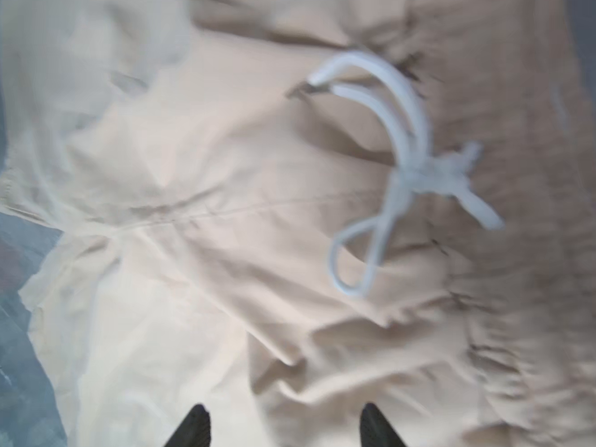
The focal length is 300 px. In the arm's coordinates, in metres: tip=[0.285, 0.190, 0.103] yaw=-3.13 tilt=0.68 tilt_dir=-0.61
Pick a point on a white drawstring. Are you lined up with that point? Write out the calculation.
White drawstring: pixel (436, 176)
Spot straight below the gripper: (364, 329)
Gap right in the image ≈ 0.032 m
Gap up in the image ≈ 0.076 m
Image right, in the arm's axes = (cos(yaw), sin(yaw)) = (cos(-3.13), sin(-3.13)) = (-1.000, -0.012)
Image up, in the arm's axes = (-sin(yaw), cos(yaw)) = (0.012, -1.000)
Move = gap right × image right + gap up × image up = 0.032 × (-1.000, -0.012) + 0.076 × (0.012, -1.000) = (-0.031, -0.076) m
Target = tip + move = (0.285, 0.190) + (-0.031, -0.076) = (0.254, 0.114) m
Distance to move = √((-0.031)² + (-0.076)²) = 0.082 m
Lined up (within 0.02 m)? 0.082 ≥ 0.02, so no
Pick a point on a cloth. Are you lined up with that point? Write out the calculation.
Cloth: pixel (200, 181)
Spot straight below the gripper: (364, 329)
Gap right in the image ≈ -0.115 m
Gap up in the image ≈ 0.081 m
Image right, in the arm's axes = (cos(yaw), sin(yaw)) = (cos(-3.13), sin(-3.13)) = (-1.000, -0.012)
Image up, in the arm's axes = (-sin(yaw), cos(yaw)) = (0.012, -1.000)
Move = gap right × image right + gap up × image up = -0.115 × (-1.000, -0.012) + 0.081 × (0.012, -1.000) = (0.116, -0.080) m
Target = tip + move = (0.285, 0.190) + (0.116, -0.080) = (0.401, 0.110) m
Distance to move = √(0.116² + (-0.080)²) = 0.141 m
Lined up (within 0.02 m)? 0.141 ≥ 0.02, so no
